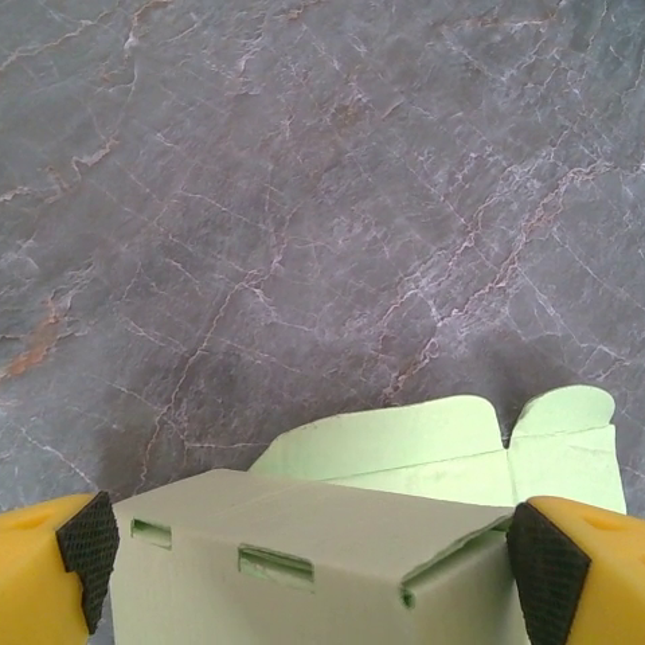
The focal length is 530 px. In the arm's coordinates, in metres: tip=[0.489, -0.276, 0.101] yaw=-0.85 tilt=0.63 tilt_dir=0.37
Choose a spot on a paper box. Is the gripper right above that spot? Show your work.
Paper box: pixel (286, 539)
Where the gripper would land: (303, 510)
Error right in the image: about -0.004 m
Error up in the image: about -0.005 m
Image right, in the arm's axes = (cos(yaw), sin(yaw)) = (cos(-0.85), sin(-0.85)) = (0.660, -0.751)
Image up, in the arm's axes = (-sin(yaw), cos(yaw)) = (0.751, 0.660)
Move = error right * image right + error up * image up = -0.004 * (0.660, -0.751) + (-0.005) * (0.751, 0.660) = (-0.006, 0.000) m
Goal = tip + move = (0.489, -0.276) + (-0.006, 0.000) = (0.483, -0.276) m
Length of the move = sqrt((-0.006)^2 + 0.000^2) = 0.006 m
Lined up (within 0.02 m)? 0.006 < 0.02, so yes
